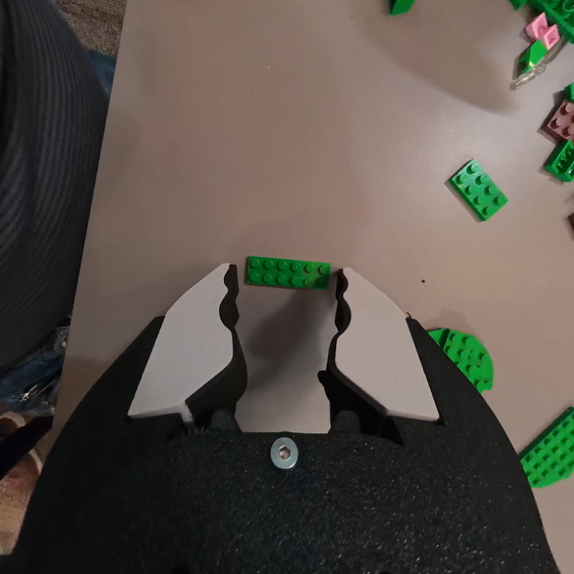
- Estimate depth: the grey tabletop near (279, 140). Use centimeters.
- 13.6 centimeters or so.
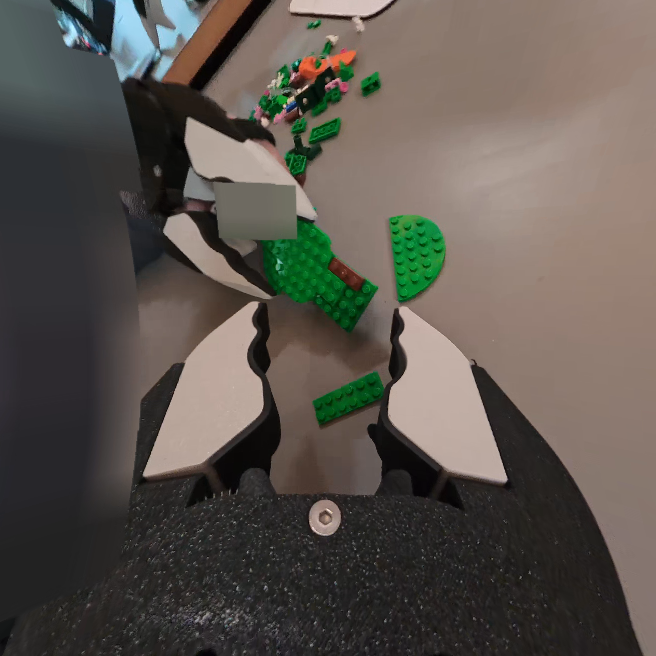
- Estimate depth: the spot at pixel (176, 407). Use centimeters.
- 7.4 centimeters or so.
